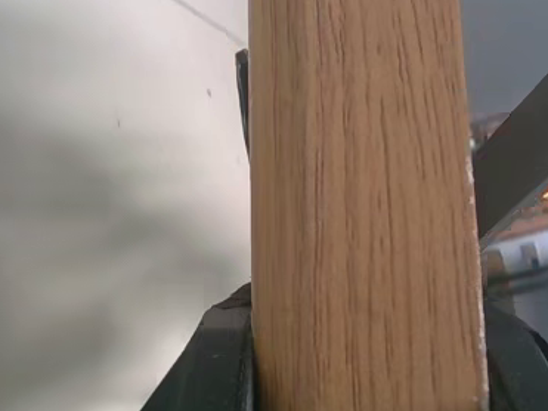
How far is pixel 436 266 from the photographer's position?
6.9 centimetres

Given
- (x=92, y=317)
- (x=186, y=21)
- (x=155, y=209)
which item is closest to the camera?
(x=92, y=317)

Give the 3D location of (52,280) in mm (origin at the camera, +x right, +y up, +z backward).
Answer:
(-85, -29, -226)

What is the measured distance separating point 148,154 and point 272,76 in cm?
24.7

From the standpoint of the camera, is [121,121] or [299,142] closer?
[299,142]

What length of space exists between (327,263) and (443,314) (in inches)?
0.58

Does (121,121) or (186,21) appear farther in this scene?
(186,21)

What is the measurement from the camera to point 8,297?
0.20m

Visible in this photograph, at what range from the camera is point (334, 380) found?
0.06 m

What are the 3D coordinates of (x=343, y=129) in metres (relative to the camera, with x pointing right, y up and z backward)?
(0.009, 0.010, -0.075)

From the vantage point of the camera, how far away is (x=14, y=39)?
0.25 metres

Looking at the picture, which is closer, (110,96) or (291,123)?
(291,123)

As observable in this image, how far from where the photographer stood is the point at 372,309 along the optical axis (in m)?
0.07

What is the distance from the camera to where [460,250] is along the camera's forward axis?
0.229ft

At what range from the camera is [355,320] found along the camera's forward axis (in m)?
0.07

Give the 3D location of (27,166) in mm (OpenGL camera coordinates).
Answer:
(-96, 15, -233)

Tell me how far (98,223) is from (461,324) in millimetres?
221

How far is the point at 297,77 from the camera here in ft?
0.26

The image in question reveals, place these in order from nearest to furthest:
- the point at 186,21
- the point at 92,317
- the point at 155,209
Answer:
the point at 92,317, the point at 155,209, the point at 186,21

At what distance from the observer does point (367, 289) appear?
6.8cm

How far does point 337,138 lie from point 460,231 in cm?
1.9
